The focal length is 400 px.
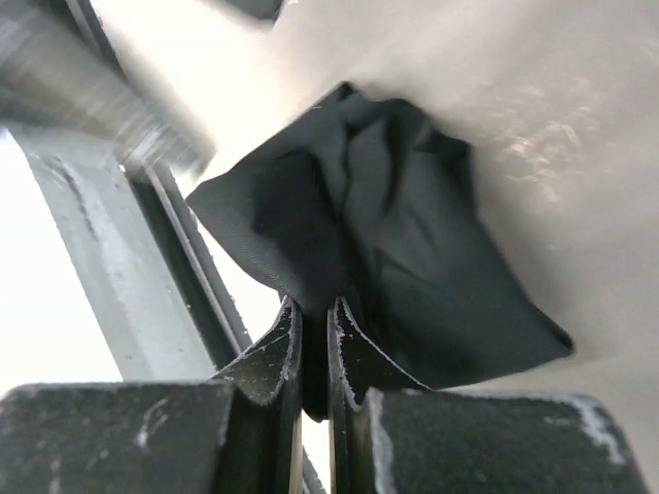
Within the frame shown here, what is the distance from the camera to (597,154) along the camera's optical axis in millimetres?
101

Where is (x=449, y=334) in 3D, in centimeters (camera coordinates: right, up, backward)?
(3.7, -2.6, -12.4)

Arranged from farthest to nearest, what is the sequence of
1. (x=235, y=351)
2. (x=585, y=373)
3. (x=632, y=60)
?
(x=235, y=351)
(x=585, y=373)
(x=632, y=60)

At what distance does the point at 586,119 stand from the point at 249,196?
3.78 inches

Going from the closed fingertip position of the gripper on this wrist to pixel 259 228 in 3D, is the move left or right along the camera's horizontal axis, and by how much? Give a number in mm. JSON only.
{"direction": "left", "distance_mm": 18}

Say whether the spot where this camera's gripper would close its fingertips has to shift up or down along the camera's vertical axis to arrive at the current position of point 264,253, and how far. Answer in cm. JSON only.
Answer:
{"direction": "up", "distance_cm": 1.9}

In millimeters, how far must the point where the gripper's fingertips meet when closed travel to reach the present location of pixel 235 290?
67

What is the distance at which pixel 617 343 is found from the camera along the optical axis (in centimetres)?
10.8

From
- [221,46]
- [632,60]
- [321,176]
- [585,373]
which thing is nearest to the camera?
[632,60]

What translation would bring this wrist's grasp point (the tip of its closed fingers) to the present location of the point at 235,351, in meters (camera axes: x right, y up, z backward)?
(-0.051, -0.038, -0.084)

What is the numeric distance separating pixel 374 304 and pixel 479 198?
0.159 ft

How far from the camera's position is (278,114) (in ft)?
0.52

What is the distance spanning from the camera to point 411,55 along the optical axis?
123 mm

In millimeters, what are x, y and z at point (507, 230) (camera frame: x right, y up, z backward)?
(52, 6, -118)

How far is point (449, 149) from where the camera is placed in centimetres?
11.8

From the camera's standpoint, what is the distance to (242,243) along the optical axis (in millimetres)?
131

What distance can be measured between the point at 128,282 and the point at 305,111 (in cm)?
17.7

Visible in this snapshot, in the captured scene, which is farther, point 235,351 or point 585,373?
point 235,351

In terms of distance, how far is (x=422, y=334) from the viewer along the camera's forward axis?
13.0 centimetres

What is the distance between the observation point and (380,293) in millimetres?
137

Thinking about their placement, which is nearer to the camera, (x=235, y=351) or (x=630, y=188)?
(x=630, y=188)

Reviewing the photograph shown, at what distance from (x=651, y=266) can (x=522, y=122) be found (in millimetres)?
49

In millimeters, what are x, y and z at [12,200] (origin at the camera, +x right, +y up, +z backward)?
(-282, 45, -355)

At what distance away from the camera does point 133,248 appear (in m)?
0.25

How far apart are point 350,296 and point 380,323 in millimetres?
14

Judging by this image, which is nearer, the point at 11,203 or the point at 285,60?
the point at 285,60

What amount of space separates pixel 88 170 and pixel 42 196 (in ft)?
0.26
